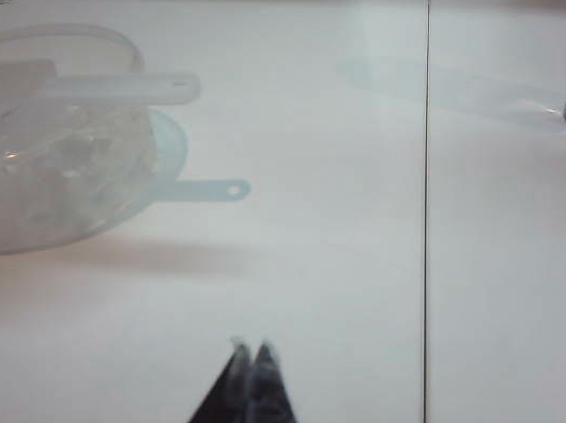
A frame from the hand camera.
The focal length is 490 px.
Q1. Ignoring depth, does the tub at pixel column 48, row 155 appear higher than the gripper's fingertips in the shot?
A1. Yes.

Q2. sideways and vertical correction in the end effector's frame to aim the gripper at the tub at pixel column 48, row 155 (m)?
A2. To line the gripper up with the tub at pixel column 48, row 155 in its own frame, it should move 0.126 meters left and 0.048 meters down.

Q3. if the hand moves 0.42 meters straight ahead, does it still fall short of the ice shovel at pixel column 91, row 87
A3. No

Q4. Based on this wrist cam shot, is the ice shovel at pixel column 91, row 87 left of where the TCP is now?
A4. Yes

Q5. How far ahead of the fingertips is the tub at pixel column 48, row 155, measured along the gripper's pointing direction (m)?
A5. Approximately 0.156 meters.

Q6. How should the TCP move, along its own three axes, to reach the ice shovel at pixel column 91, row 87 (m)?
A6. You'd move 0.114 meters left, 0.025 meters down and 0.195 meters forward.

